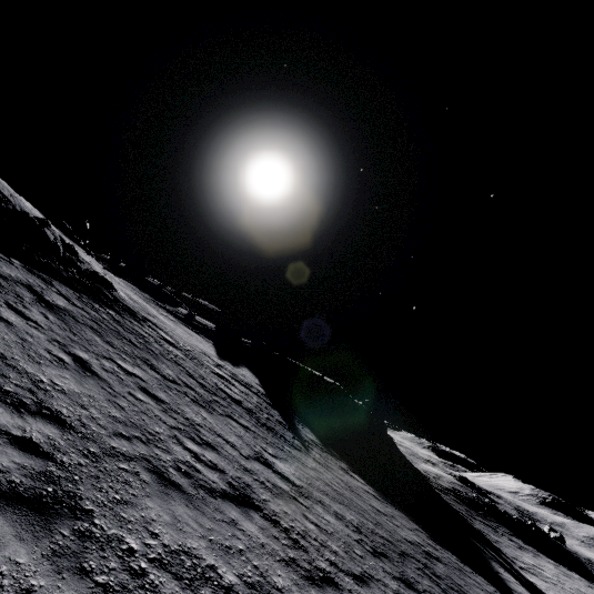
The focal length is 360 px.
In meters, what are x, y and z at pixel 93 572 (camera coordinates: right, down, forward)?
(-2.20, 3.00, 3.90)

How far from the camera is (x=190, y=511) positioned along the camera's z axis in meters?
6.06

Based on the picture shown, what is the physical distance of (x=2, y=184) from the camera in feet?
67.5

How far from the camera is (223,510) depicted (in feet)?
22.2

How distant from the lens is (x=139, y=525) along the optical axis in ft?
16.4

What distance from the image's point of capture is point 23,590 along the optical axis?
10.8 ft

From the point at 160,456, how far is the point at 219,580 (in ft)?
9.38

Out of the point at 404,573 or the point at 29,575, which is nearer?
the point at 29,575

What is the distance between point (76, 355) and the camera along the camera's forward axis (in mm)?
9393

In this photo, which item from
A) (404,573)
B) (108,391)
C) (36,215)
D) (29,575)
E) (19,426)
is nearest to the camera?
(29,575)

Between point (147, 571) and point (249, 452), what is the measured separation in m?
6.66

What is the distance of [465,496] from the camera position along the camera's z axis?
4679cm

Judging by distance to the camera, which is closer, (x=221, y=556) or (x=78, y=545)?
(x=78, y=545)

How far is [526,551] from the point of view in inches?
1345

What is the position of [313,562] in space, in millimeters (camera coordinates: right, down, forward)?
(343, 5307, 7037)

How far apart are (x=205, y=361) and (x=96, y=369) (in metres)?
12.0

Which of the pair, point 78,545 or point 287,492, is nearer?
point 78,545

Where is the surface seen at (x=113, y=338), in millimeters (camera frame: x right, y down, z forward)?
(-6692, 1540, 13184)

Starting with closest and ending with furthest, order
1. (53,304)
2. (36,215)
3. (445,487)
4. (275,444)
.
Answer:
(53,304), (275,444), (36,215), (445,487)

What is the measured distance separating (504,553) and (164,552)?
3023cm

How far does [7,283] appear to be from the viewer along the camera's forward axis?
1121 cm

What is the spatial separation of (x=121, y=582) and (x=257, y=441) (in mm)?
8688

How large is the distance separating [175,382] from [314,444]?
9.06m
